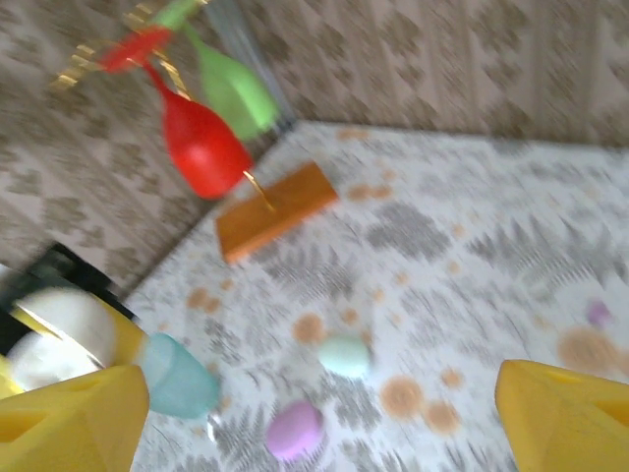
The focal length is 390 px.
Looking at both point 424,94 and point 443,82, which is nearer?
point 443,82

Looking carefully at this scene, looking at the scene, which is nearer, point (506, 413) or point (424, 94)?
point (506, 413)

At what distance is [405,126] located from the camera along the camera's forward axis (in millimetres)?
693

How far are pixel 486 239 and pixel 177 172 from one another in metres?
0.590

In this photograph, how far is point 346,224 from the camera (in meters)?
0.578

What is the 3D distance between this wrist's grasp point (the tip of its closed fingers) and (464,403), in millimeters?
319

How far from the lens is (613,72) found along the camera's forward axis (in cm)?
42.4

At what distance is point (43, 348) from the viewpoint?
0.151m

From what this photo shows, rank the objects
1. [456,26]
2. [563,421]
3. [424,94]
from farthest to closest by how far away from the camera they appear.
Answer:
[424,94] > [456,26] > [563,421]

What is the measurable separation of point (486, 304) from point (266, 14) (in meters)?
0.624

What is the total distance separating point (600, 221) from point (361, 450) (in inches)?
13.87

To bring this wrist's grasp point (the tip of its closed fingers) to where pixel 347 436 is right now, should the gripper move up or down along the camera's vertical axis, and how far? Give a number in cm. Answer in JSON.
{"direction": "down", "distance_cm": 16.3}

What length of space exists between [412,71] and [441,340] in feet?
1.352

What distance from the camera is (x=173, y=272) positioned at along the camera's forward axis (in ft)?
2.223

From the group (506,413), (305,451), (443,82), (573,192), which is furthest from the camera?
(443,82)

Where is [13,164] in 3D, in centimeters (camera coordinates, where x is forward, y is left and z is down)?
(58.3, 46.8, -10.9)

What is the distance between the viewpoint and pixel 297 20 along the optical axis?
2.174 ft

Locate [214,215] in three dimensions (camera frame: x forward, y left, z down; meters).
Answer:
(0.742, 0.198, -0.038)

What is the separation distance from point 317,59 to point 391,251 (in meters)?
0.408

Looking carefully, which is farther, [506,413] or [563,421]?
[506,413]

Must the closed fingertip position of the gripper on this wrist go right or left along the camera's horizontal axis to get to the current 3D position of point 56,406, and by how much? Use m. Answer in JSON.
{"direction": "left", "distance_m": 0.050}

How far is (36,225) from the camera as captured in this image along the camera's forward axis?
2.049 ft

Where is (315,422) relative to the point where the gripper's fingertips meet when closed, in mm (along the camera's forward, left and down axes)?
(288, 3, 151)

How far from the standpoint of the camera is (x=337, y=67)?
0.689 meters

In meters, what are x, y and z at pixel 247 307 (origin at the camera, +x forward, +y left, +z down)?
(0.550, 0.101, 0.102)

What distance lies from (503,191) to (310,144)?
39.9 cm

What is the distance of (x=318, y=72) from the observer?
0.730 m
